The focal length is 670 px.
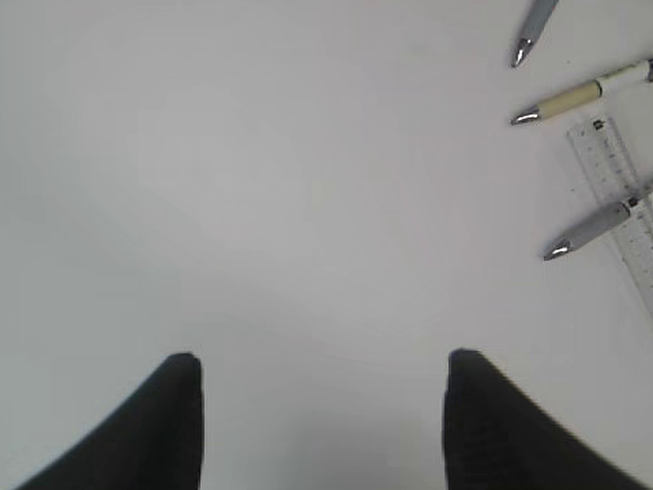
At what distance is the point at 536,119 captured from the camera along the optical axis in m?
0.394

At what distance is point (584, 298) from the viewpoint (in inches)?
15.75

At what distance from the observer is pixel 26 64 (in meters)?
0.370

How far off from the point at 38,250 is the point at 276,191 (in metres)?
0.135

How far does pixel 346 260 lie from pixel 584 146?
0.515 ft

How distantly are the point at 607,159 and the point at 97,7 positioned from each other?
309 mm

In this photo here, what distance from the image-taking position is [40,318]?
0.368 m

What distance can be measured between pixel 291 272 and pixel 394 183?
7.9 centimetres

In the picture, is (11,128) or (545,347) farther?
(545,347)

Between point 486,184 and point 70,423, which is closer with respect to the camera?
point 70,423

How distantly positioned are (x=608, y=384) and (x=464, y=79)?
0.197m

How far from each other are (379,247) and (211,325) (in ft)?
0.345

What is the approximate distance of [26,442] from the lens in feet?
1.202

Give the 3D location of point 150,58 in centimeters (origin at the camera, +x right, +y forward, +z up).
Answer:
(-10.0, 37.7, 10.6)

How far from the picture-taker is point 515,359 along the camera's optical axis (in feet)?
1.298

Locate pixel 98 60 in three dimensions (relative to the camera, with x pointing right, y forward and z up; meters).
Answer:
(-0.128, 0.374, 0.104)

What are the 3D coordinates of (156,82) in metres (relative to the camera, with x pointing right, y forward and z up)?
(-0.097, 0.377, 0.092)

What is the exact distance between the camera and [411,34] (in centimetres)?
39.2

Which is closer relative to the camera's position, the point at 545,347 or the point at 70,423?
the point at 70,423

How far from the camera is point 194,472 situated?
11.2cm

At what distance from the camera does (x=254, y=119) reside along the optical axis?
382 millimetres
